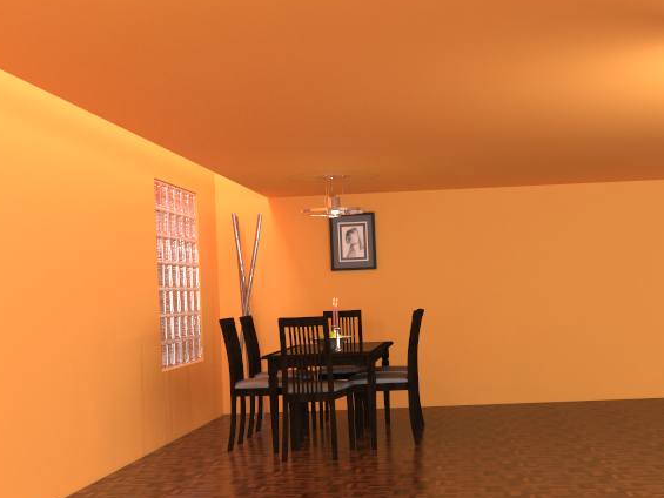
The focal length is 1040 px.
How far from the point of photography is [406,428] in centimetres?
695

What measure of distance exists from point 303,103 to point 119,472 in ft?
8.13

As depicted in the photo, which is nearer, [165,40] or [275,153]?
[165,40]

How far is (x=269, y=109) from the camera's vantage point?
450cm

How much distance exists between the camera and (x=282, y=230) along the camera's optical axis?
8.39 metres

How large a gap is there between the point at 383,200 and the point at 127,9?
17.9ft

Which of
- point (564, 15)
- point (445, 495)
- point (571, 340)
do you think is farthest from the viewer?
point (571, 340)

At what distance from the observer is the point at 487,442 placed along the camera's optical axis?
611 cm

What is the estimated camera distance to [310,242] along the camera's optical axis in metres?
8.36

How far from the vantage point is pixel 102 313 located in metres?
5.72

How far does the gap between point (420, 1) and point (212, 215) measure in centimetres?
557

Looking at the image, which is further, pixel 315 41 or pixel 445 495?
pixel 445 495

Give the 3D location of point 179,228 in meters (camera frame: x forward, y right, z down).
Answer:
(7.40, -1.06, -0.14)

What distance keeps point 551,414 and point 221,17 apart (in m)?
5.02

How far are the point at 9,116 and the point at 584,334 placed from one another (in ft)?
16.2

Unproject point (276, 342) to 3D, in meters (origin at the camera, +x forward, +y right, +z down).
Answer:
(8.36, -0.44, 0.75)

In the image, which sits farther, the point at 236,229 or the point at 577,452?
the point at 236,229

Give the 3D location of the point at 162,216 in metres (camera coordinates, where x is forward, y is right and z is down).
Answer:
(7.01, -1.11, -0.21)

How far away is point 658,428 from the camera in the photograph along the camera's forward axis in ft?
20.7

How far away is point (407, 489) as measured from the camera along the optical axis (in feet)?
15.7

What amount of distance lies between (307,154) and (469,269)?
105 inches

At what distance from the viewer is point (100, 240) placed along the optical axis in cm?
575

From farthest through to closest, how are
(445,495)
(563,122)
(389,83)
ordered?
1. (563,122)
2. (445,495)
3. (389,83)
